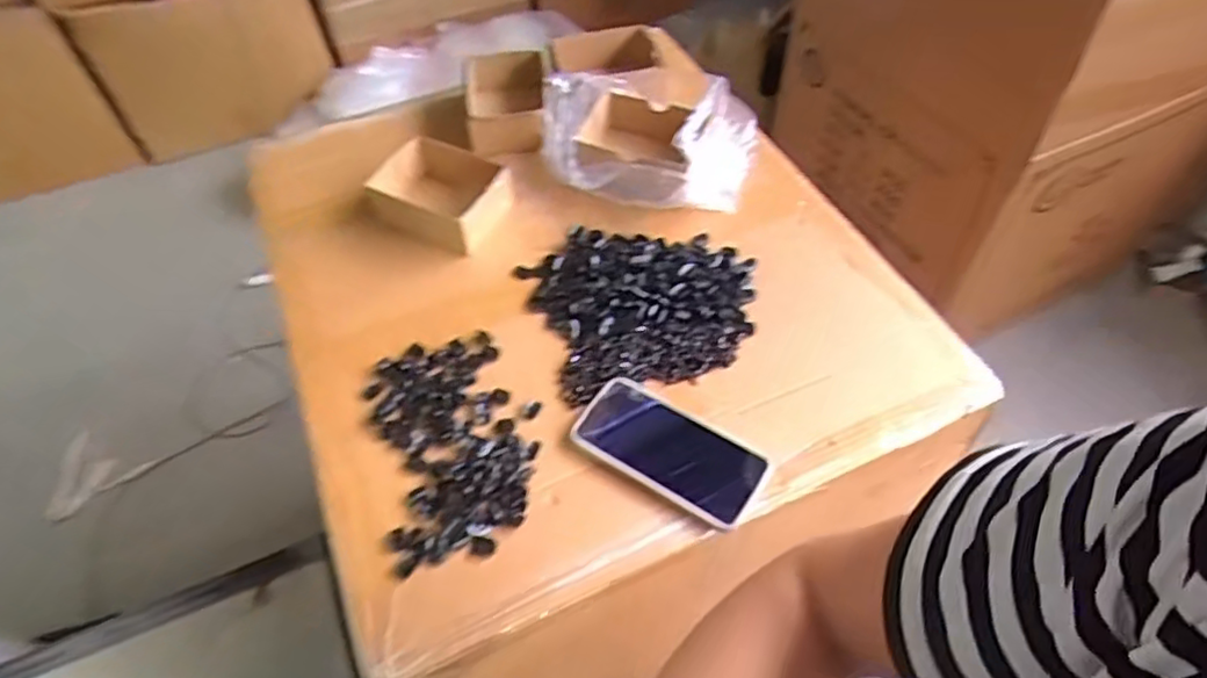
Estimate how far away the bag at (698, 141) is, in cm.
81.8
